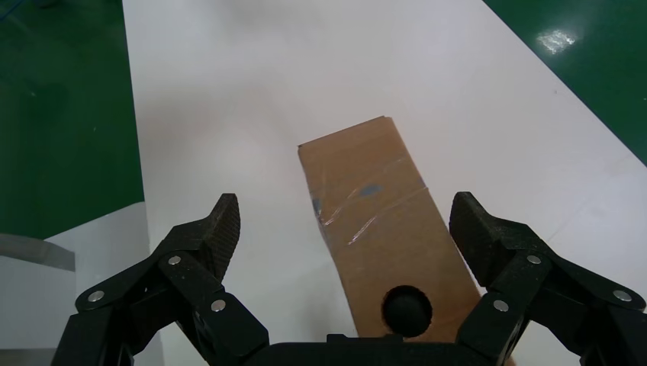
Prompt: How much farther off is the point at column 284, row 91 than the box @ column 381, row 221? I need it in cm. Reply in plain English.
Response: Estimated 34.6 cm.

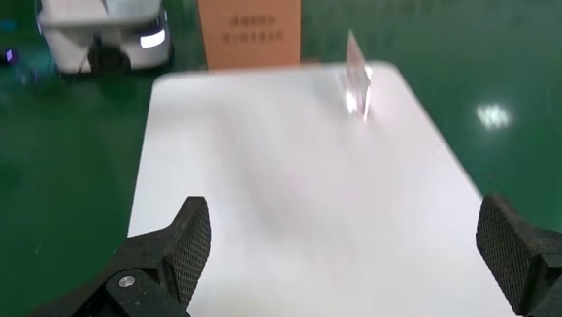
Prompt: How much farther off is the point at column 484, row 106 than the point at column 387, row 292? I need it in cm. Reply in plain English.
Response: Estimated 112.7 cm.

